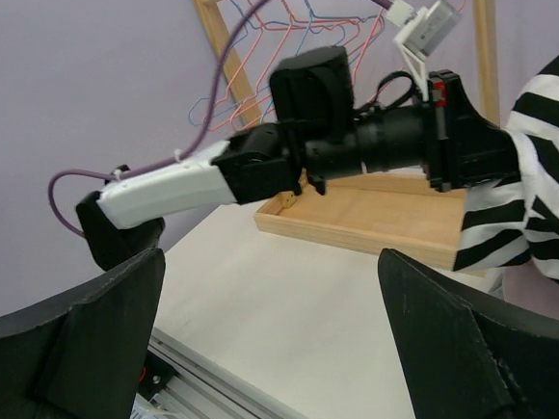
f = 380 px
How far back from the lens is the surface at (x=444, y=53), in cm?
Approximately 80.8 cm.

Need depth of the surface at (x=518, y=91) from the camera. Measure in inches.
Approximately 30.5 in.

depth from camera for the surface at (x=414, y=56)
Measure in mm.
Approximately 299 mm.

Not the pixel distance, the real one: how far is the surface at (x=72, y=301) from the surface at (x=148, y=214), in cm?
Approximately 37.1 cm.

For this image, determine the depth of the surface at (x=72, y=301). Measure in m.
Approximately 0.090 m.

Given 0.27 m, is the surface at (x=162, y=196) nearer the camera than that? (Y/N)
N.

